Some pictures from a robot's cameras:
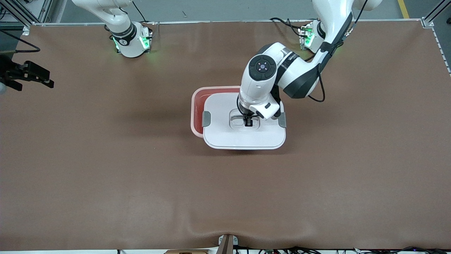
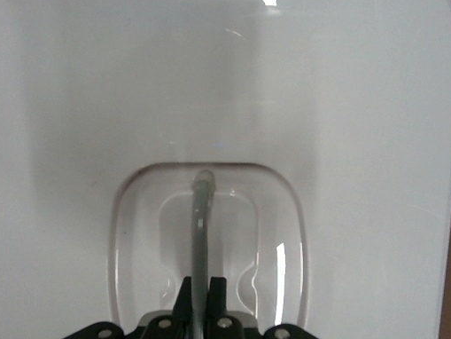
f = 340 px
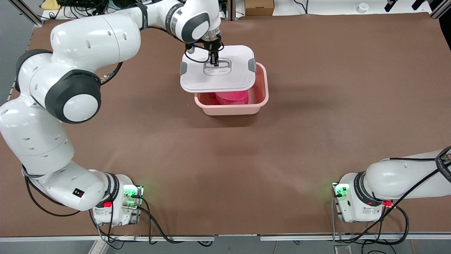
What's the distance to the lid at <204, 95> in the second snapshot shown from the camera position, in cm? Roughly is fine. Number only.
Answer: 15
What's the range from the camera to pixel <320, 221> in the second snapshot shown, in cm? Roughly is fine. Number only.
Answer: 16
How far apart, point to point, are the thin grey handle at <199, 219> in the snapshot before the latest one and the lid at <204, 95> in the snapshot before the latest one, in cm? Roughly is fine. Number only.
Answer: 6
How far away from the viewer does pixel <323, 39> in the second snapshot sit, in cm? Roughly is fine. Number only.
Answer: 15
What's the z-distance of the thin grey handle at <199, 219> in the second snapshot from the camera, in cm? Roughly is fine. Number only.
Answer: 16
